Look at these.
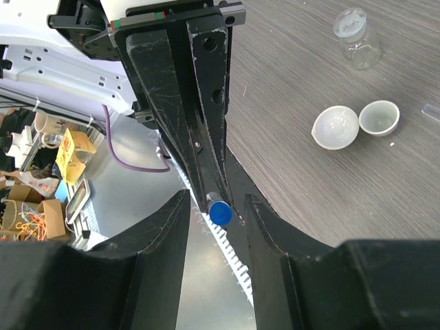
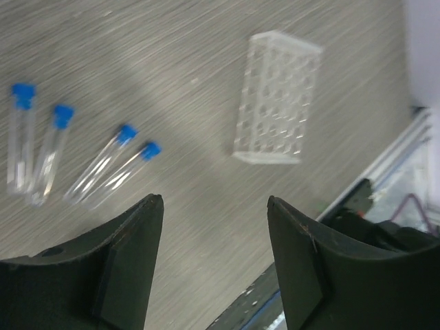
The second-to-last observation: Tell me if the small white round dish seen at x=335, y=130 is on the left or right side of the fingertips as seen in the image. right
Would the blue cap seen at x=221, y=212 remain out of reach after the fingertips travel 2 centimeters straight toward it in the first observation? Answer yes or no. no
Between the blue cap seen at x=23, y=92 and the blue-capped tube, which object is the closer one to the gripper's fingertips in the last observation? blue-capped tube
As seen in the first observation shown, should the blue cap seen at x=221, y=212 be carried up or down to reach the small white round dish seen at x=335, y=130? up
